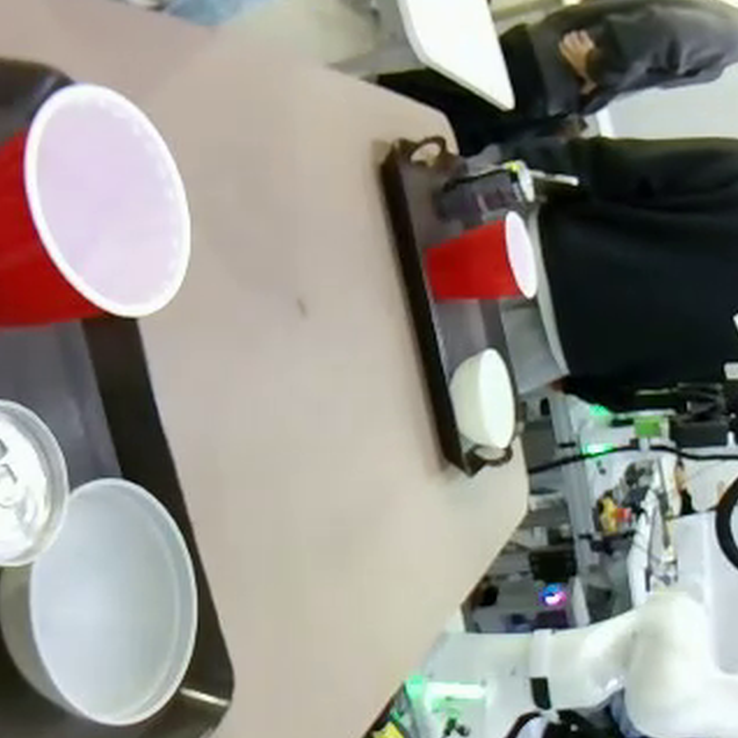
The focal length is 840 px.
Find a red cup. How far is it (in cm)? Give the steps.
Pixel: (486, 263)
Edge pixels: (474, 227), (486, 298)
Apparent span = √((486 − 474)² + (298 − 227)²) = 72 px
Physical span ≈ 8.2 cm
Distance from the camera = focal length × physical span ÷ apparent span = 840 × 8.2 ÷ 72 = 95.7 cm
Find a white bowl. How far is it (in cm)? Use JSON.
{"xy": [98, 620], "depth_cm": 41.0}
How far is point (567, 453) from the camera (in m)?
2.565
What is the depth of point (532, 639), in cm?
109.3
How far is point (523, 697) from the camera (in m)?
1.062
